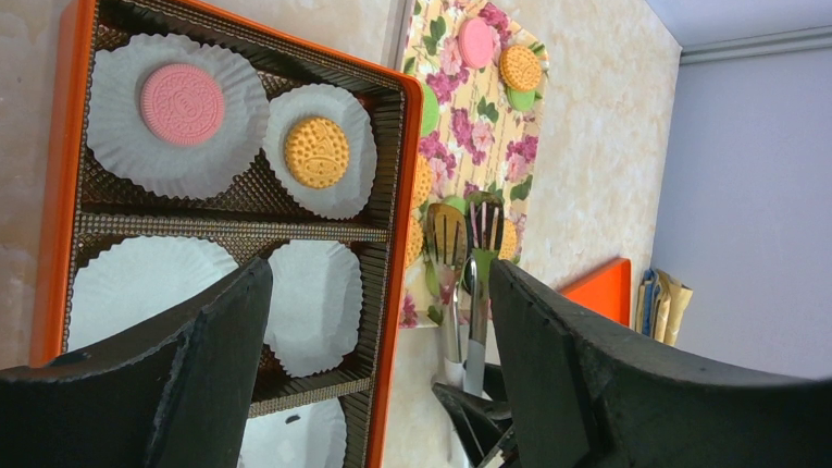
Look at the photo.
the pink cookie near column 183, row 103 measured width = 4.3 cm
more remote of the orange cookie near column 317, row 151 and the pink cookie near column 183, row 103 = the orange cookie
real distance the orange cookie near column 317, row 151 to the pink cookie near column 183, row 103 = 9.0 cm
